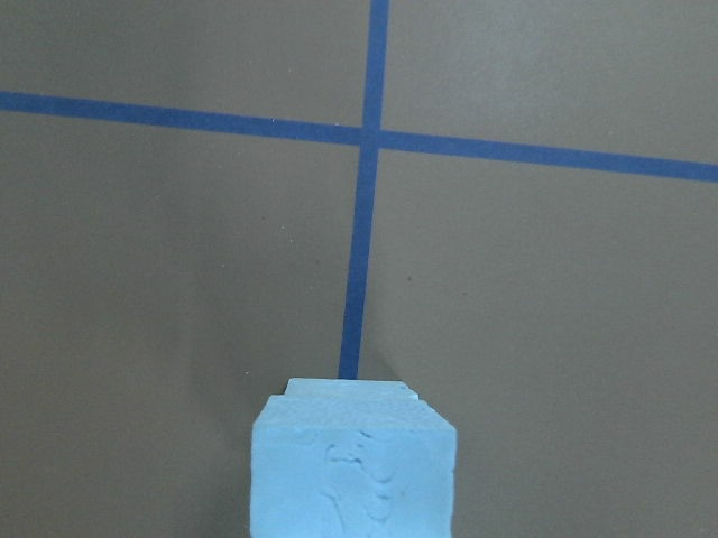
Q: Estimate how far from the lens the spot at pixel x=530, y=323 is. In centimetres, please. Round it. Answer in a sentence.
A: In this image, the depth of the spot at pixel x=530, y=323 is roughly 28 centimetres.
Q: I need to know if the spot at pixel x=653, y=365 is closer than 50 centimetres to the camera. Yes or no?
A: yes
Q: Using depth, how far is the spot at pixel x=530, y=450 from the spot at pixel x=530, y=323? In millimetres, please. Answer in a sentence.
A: The 3D distance between the spot at pixel x=530, y=450 and the spot at pixel x=530, y=323 comes to 68 millimetres.
